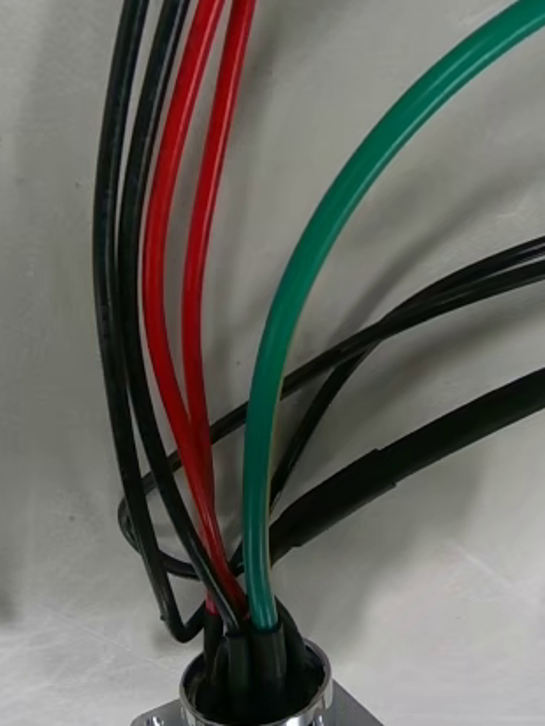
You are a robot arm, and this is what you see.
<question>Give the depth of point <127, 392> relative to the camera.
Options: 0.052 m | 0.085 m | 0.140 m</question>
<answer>0.085 m</answer>
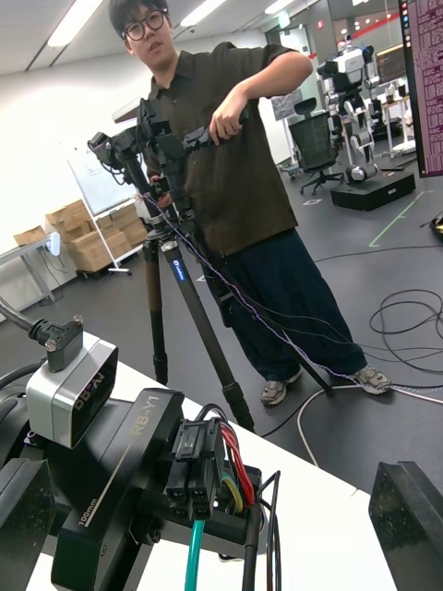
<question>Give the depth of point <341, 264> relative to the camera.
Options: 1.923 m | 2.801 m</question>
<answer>2.801 m</answer>
